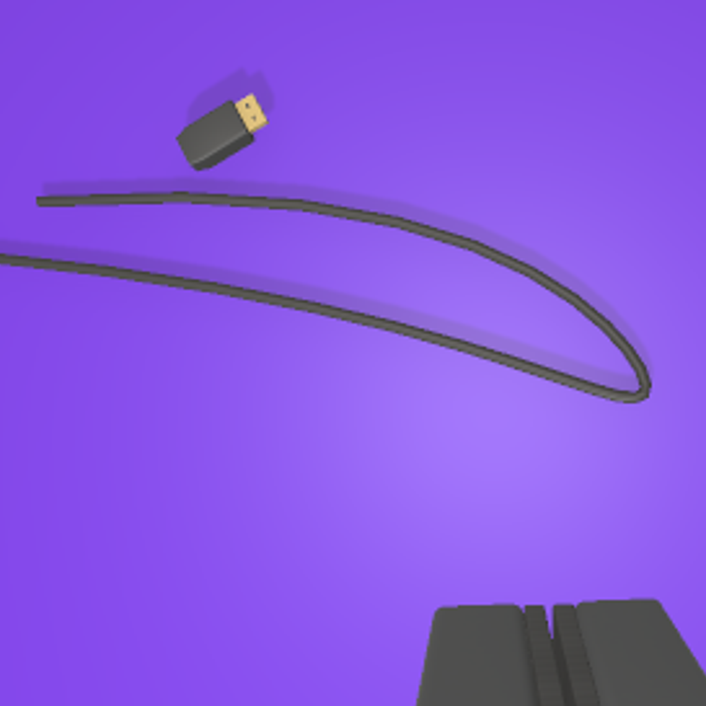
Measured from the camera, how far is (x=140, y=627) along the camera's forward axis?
40.0 cm

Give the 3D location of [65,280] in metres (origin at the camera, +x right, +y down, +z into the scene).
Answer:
(-0.126, -0.030, 0.441)

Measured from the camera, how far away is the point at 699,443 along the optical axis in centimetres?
34.8

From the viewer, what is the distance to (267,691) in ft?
1.24

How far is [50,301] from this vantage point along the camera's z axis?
1.448 ft

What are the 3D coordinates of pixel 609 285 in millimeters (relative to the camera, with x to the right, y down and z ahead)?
(104, -27, 371)

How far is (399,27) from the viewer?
418mm

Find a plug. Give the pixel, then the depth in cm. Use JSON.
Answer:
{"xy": [221, 133], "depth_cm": 42.1}

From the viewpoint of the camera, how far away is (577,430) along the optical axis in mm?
363

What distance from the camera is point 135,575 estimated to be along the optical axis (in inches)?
15.95

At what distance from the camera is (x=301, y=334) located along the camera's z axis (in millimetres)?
404
